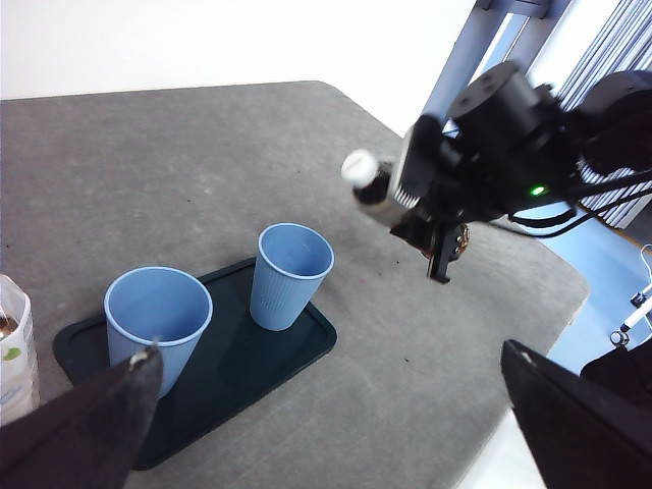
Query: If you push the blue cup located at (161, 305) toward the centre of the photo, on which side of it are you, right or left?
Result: Left.
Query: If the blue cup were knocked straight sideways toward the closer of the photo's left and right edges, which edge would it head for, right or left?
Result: Left.
